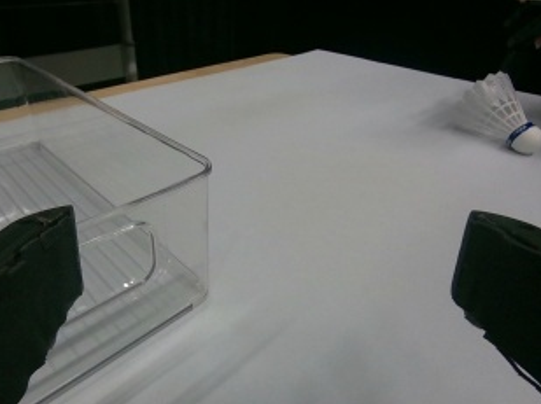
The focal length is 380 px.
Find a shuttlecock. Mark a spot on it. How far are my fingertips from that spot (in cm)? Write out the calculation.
Where the fingertips would meet: pixel (263, 233), depth ≈ 11.4 cm
Shuttlecock: pixel (501, 112), depth ≈ 36.5 cm
Forward = object depth - fingertip depth = 36.5 - 11.4 = 25.1 cm
Right of the fingertips ≈ 25.2 cm
Down from the fingertips ≈ -10.0 cm
Total distance = √(forward² + right² + down²) = √(25.1² + 25.2² + (-10.0)²) = 36.9 cm
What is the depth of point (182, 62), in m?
2.10
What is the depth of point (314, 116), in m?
0.43
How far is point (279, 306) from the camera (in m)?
0.20
